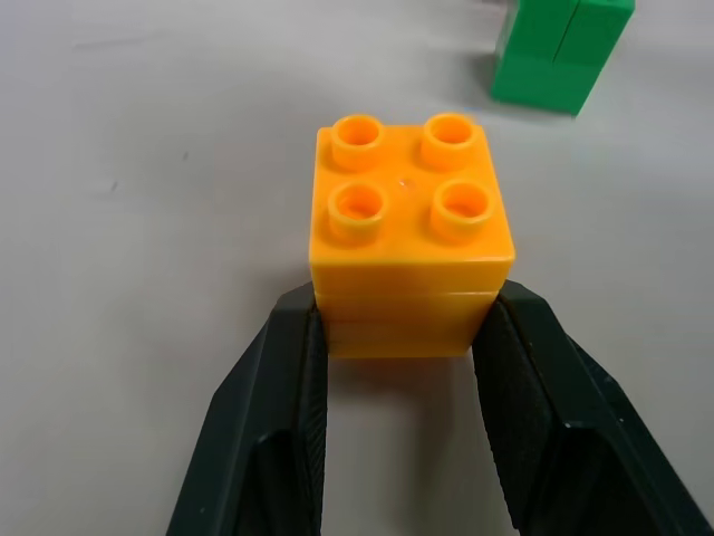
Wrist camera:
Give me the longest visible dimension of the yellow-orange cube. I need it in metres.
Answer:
0.048
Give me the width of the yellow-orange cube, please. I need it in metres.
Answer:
0.034
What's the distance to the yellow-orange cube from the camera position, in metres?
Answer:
0.073
